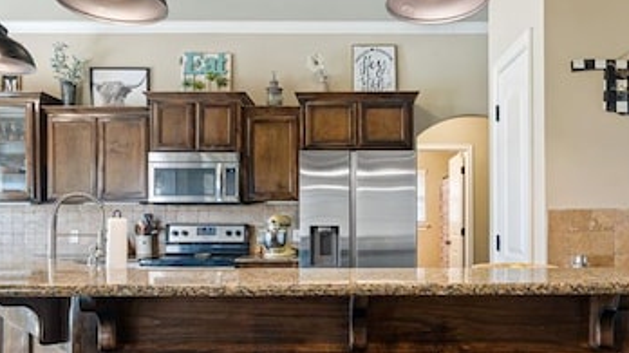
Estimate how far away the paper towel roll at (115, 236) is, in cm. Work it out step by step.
Edges: (117, 212), (117, 268)
True span ≈ 21.5 cm
Span in pixels = 268 - 212 = 56 px
Focal length ≈ 520 px
Distance from the camera = focal length × true span / span in pixels = 520 × 21.5 / 56 = 199.6 cm
